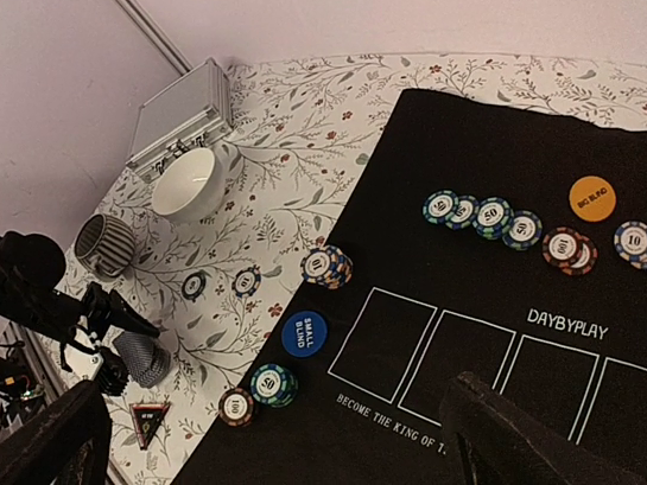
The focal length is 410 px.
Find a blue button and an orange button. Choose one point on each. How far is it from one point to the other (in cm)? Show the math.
Blue button: pixel (304, 333), depth ≈ 38.9 cm
Orange button: pixel (591, 195), depth ≈ 29.8 cm
Offset across the image ≈ 30.2 cm
Depth offset = 38.9 − 29.8 = 9.1 cm
Total distance = √(offset across the image² + depth offset²) = √(30.2² + 9.1²) = 31.5 cm
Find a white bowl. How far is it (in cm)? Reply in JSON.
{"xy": [185, 177], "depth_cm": 61.6}
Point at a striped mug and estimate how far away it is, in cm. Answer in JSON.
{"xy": [103, 250], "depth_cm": 58.3}
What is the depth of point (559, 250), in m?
0.292
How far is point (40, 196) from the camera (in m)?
0.797
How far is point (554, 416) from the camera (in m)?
0.223
